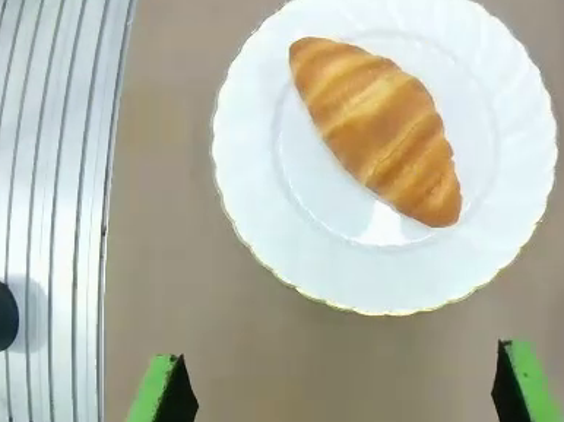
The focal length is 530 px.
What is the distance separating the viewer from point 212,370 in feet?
1.121

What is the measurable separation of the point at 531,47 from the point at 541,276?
0.532ft

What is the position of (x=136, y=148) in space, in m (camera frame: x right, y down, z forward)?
(-0.107, -0.047, 0.380)

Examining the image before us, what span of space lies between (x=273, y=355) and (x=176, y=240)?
10.3cm

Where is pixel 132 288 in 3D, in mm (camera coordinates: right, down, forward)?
(-107, 54, 366)

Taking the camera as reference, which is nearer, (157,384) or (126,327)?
(157,384)

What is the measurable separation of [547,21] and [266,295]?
0.916ft

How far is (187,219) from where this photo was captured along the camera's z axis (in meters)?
0.362

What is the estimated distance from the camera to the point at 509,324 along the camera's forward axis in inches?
11.65

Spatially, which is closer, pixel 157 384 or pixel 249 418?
pixel 157 384

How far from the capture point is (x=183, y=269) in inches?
14.12

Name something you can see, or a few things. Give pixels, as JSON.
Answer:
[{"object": "round white scalloped plate", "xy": [298, 238]}, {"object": "golden-brown crescent croissant", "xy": [376, 130]}]

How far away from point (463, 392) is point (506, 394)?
0.646ft

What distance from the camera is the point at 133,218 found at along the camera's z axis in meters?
0.372

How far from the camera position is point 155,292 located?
36.1 centimetres

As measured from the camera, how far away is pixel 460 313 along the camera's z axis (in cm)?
30.6

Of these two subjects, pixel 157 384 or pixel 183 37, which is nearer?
pixel 157 384

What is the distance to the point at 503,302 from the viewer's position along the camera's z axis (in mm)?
300
